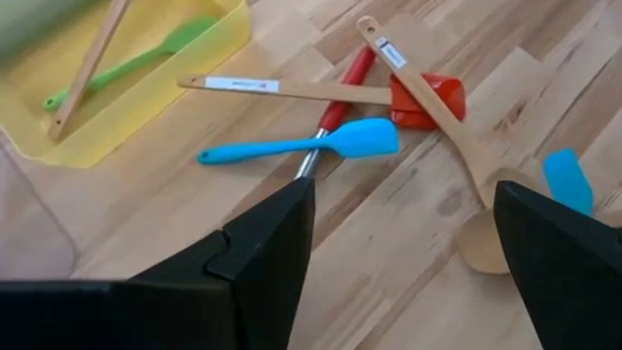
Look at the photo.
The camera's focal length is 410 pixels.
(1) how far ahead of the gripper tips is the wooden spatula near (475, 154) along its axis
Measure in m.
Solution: 0.289 meters.
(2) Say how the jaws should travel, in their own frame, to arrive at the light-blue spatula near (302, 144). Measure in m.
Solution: Left by 0.073 meters, then down by 0.099 meters, then forward by 0.281 meters.
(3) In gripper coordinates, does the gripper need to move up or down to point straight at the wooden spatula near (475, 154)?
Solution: Down.
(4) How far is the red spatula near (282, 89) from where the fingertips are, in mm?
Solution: 323 millimeters.
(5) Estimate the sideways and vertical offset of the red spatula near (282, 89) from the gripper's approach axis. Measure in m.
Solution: Left by 0.095 meters, then down by 0.048 meters.
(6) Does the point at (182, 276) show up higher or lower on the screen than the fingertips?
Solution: Lower.
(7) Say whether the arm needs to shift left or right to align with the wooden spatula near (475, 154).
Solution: Right.
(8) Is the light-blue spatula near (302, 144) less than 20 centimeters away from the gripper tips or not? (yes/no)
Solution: No.
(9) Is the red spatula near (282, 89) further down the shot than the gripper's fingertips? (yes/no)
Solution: No.
